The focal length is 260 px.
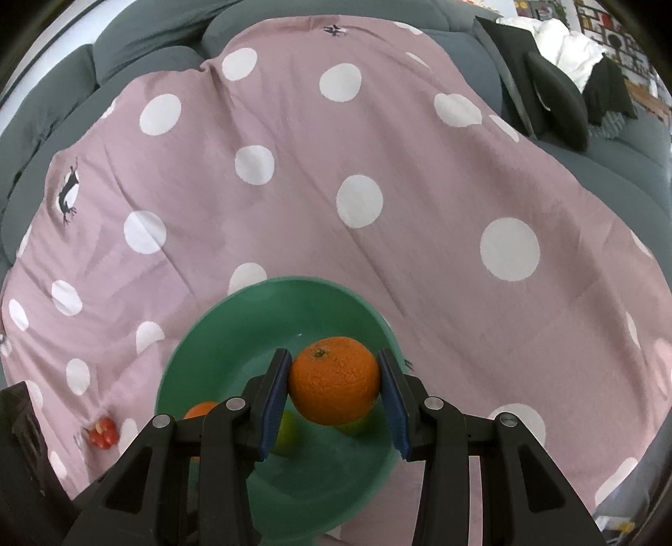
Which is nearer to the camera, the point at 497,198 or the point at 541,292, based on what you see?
the point at 541,292

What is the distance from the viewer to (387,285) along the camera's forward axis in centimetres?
29.9

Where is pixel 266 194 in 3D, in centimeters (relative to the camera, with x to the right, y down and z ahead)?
(-10.6, -14.3, 37.1)

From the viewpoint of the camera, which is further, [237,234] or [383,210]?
[237,234]

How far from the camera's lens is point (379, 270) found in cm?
30.7

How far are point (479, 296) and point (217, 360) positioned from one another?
0.28m

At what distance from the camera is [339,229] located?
339mm

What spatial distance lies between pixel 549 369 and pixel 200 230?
1.540ft

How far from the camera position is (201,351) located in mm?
222

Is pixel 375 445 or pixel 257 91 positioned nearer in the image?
pixel 375 445

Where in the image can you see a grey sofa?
[147, 46]

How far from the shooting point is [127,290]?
0.31 m

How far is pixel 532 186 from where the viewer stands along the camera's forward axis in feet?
0.66

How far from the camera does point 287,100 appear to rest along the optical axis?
1.009 ft

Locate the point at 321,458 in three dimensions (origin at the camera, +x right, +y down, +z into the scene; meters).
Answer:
(-0.011, 0.145, 0.186)

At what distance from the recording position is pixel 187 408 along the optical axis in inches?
7.75

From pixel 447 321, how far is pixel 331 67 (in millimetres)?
385

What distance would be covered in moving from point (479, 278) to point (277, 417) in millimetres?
244
